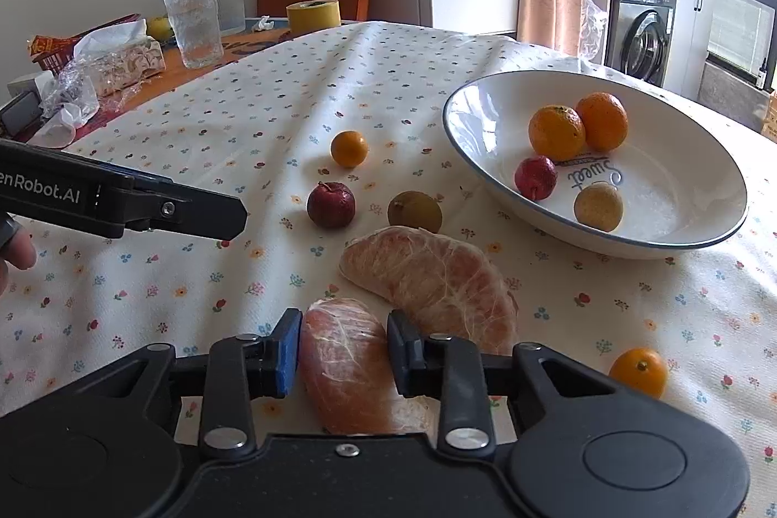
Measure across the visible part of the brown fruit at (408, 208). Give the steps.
True size ≈ 2.8 cm
Edges: (388, 205), (442, 215)
Size in pixels = √((442 - 388)² + (215 - 205)²) = 55 px
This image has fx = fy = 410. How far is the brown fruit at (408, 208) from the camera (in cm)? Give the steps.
Distance from the camera = focal length × true size / size in pixels = 410 × 2.8 / 55 = 20.9 cm
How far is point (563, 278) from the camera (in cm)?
17.9
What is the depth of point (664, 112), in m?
0.238
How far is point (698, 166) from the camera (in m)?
0.202
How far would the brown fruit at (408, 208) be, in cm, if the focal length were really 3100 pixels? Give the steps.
Distance from the camera = focal length × true size / size in pixels = 3100 × 2.8 / 55 = 157.8 cm
